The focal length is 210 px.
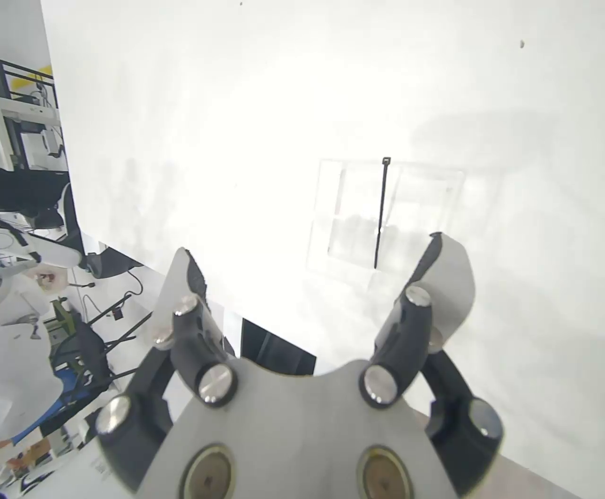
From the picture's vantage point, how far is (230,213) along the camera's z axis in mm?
277

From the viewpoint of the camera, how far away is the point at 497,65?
0.134 metres

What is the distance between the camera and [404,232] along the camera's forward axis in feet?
0.583

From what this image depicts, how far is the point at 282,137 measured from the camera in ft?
0.716

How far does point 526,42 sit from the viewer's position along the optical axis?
0.413 feet

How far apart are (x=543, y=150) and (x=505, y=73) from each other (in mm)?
54

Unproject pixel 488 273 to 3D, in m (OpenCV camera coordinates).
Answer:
(0.126, 0.029, 0.155)

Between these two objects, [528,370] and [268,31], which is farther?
[268,31]

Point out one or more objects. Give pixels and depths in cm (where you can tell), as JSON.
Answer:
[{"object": "bench", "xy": [236, 118], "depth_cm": 24.0}, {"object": "thin black zip tie", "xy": [381, 213]}, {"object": "clear tray", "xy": [426, 198]}]

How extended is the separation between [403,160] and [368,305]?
134 mm

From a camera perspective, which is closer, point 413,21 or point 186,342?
point 186,342

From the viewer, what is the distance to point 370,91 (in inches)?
6.75

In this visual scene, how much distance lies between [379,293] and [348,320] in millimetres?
47

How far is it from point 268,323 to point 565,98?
331 mm

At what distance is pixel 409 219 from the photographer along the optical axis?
0.174m

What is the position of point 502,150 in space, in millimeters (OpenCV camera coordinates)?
(123, -56, 141)

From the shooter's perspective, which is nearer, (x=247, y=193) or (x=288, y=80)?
(x=288, y=80)

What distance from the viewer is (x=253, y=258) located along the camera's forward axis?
10.72 inches
